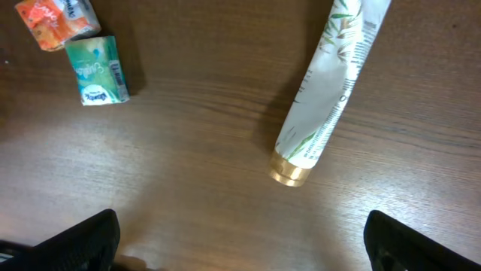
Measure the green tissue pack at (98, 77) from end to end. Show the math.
True span ≈ 7.3 cm
Edge pixels: (89, 38), (105, 104)
Span in the image = √((105 − 89)² + (104 − 38)²) = 68 px
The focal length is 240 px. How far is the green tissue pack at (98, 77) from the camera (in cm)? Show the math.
Distance = focal length × true span / span in the image = 240 × 7.3 / 68 = 25.8 cm
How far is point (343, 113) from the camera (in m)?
0.275
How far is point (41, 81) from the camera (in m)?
0.324
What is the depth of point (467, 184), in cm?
27.9
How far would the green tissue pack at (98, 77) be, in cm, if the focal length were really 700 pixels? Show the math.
Distance = focal length × true span / span in the image = 700 × 7.3 / 68 = 75.1 cm
